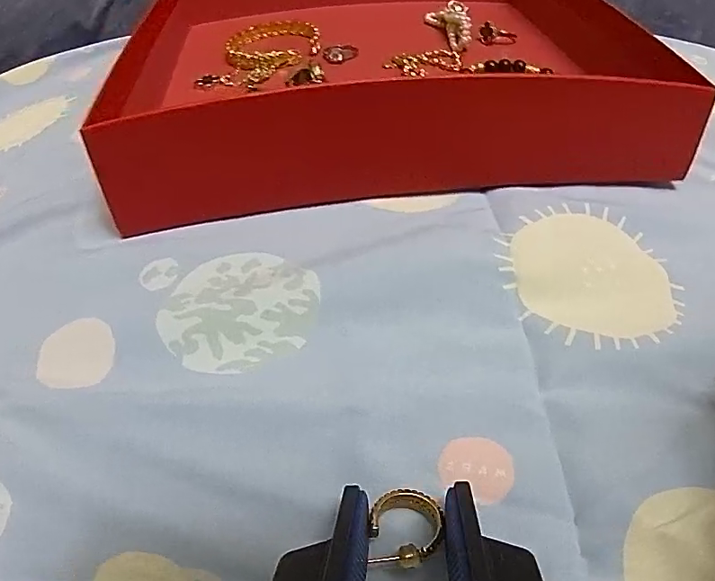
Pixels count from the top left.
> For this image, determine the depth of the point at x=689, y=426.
It's 139 mm away.
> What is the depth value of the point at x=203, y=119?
Roughly 171 mm from the viewpoint.
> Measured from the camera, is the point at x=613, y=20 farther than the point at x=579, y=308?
Yes.
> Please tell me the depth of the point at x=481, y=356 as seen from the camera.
That's 158 mm.
